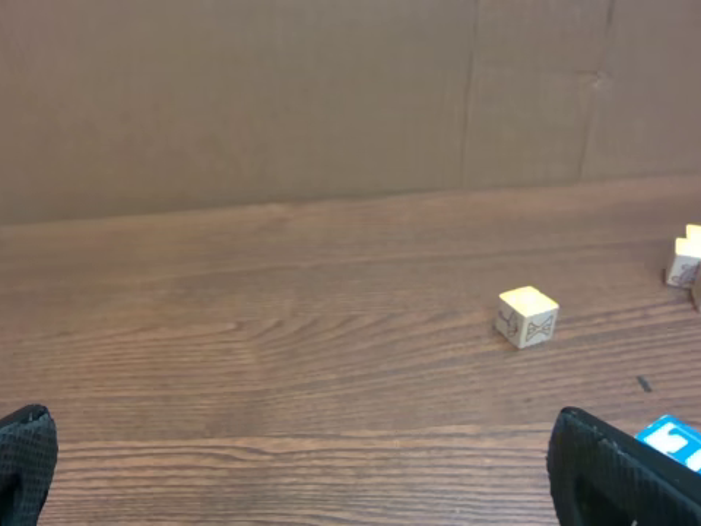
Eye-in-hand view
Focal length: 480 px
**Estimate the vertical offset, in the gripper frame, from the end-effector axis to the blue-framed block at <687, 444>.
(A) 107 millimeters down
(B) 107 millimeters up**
A

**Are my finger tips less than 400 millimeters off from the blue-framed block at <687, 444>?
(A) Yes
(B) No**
A

